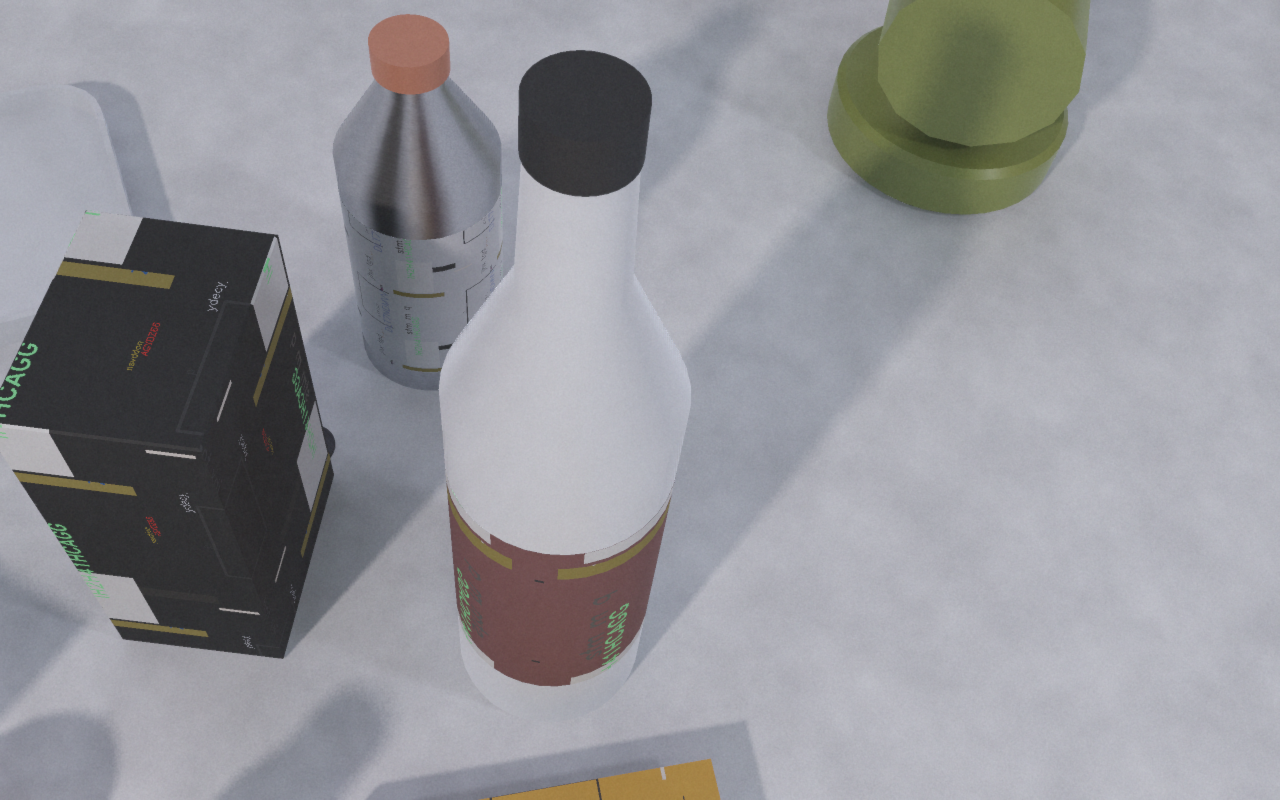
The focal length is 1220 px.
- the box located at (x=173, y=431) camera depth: 37.2 centimetres
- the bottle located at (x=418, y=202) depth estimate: 48.1 centimetres
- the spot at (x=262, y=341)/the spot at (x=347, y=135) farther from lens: the spot at (x=347, y=135)
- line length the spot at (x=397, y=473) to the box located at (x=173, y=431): 19.0 centimetres
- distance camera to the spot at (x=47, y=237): 61.3 centimetres
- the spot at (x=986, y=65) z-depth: 60.7 centimetres
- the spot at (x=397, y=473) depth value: 55.8 centimetres
